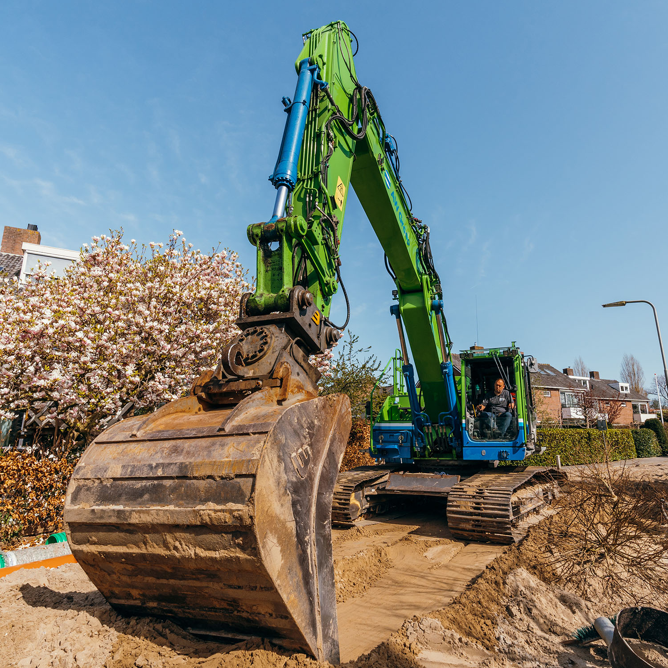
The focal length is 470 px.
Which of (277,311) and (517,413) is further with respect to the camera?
(517,413)

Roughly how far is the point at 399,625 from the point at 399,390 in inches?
208

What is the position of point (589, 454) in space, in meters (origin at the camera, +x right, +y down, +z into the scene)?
(9.86, 4.65, 18.24)

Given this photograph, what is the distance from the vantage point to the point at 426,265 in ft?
25.4

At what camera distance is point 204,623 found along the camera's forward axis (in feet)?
8.27

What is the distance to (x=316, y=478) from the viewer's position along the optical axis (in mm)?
2598

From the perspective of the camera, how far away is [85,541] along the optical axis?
2.40m

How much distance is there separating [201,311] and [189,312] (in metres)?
0.56

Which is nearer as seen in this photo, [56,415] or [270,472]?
[270,472]

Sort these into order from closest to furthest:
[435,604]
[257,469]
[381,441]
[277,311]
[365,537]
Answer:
[257,469]
[277,311]
[435,604]
[365,537]
[381,441]

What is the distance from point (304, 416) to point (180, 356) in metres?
6.82

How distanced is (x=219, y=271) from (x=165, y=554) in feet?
30.4

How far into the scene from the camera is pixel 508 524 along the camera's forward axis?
5.92 meters

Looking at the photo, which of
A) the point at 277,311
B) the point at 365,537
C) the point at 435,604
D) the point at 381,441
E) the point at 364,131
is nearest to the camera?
the point at 277,311

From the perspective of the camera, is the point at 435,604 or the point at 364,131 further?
the point at 364,131

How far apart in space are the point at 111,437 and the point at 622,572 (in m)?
5.04

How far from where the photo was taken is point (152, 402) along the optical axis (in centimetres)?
841

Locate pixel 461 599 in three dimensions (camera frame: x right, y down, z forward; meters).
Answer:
(1.08, 2.25, 4.01)

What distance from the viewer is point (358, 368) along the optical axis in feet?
47.2

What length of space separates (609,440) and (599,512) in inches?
629

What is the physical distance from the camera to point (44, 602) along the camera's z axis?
3416mm

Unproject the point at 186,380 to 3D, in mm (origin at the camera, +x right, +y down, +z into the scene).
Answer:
(-2741, 863, 8766)

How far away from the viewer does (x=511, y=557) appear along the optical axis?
16.9 feet
